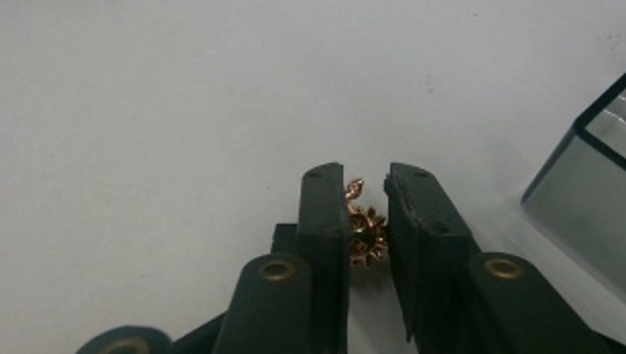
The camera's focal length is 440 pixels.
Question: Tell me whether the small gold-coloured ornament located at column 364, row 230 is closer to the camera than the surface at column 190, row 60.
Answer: Yes

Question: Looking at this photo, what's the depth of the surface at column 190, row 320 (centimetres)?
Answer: 11.2 centimetres

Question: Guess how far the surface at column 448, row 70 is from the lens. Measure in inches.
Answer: 5.6 inches

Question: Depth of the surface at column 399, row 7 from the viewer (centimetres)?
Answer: 15.7 centimetres

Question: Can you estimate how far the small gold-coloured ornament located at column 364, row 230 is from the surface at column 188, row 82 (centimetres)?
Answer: 8.6 centimetres

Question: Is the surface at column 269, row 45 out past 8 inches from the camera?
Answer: No

